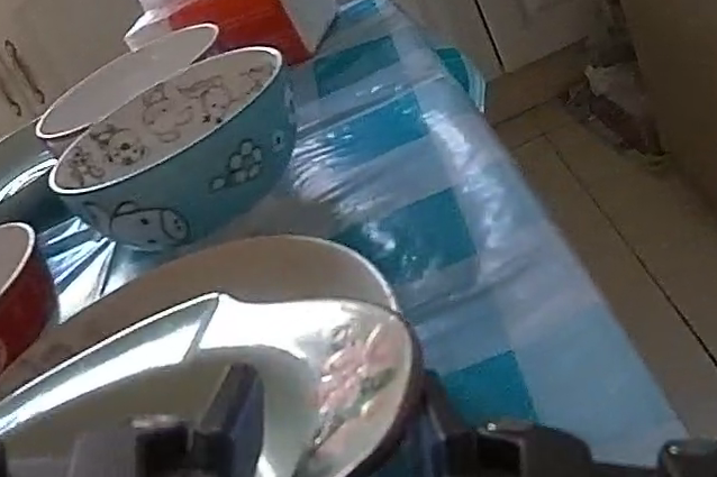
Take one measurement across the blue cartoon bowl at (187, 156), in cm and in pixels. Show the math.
Real size ≈ 10.0 cm
Edges: (85, 223), (289, 90)
Size in pixels = sqrt((289 - 85)^2 + (223 - 90)^2) = 244 px
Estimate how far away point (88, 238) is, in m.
0.42
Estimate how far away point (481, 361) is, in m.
0.22
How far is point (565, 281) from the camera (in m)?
0.23
